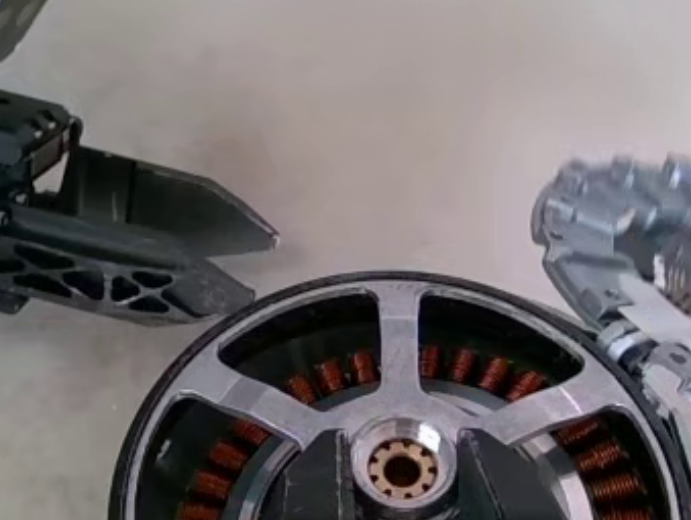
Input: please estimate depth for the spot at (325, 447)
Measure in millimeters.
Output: Roughly 88 millimeters
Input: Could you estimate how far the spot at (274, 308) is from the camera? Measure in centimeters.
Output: Roughly 11.7 centimeters
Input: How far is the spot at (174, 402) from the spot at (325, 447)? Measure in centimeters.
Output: Roughly 3.0 centimeters
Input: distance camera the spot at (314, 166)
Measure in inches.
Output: Roughly 11.9 inches
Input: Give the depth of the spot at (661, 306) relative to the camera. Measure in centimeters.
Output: Roughly 12.5 centimeters
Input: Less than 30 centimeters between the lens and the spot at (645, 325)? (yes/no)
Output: Yes
